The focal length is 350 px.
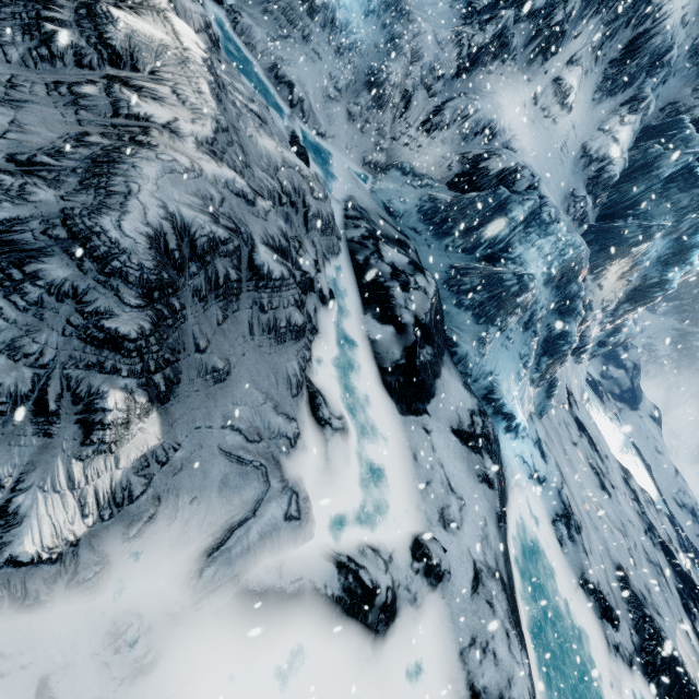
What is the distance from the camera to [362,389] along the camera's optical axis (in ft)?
27.0

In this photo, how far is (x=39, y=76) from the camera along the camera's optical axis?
15.2ft

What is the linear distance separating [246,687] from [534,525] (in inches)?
426

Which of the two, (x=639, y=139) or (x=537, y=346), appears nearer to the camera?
(x=537, y=346)

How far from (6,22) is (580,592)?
19018mm

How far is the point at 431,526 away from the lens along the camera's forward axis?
745cm

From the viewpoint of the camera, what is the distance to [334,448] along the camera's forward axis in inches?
257

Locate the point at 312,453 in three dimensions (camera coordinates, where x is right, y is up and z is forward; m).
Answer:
(-0.65, -1.86, 6.23)

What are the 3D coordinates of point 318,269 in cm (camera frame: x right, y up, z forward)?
(-73, 189, 822)

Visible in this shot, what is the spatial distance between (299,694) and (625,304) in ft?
110

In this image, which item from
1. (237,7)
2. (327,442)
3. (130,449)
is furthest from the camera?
(237,7)

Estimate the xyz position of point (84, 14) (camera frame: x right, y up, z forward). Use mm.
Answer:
(-3813, 4819, 5031)

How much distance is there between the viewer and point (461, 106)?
52.2 feet

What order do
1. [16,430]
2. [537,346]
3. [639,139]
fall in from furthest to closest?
[639,139], [537,346], [16,430]

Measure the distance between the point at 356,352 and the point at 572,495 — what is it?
13354 millimetres

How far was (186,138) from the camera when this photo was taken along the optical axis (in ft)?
17.1

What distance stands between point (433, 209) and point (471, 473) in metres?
10.8

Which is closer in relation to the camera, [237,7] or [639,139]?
[237,7]

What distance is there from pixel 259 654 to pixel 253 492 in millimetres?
1880

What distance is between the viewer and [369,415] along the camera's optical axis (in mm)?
8008

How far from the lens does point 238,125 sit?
283 inches

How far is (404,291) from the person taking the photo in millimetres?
10156

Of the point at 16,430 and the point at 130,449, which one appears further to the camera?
the point at 130,449
